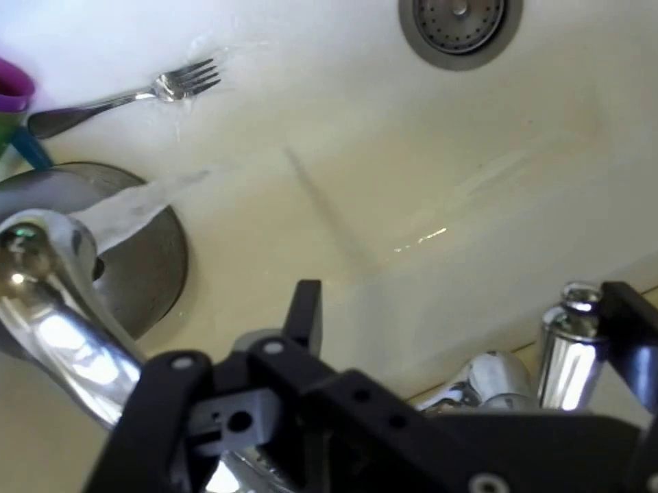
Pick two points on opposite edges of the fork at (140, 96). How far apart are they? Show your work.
True size ≈ 20.1 cm
Edge pixels: (30, 131), (217, 72)
Size in the image = √((217 - 30)² + (131 - 72)²) = 196 px
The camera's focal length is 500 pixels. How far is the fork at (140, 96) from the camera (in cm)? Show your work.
Depth = focal length · true size / size in the image = 500 · 20.1 / 196 = 51.3 cm
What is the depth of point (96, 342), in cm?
14.6
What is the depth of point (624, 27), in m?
0.430
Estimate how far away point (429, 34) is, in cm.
46.5
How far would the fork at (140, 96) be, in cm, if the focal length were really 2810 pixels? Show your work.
Depth = focal length · true size / size in the image = 2810 · 20.1 / 196 = 288.2 cm
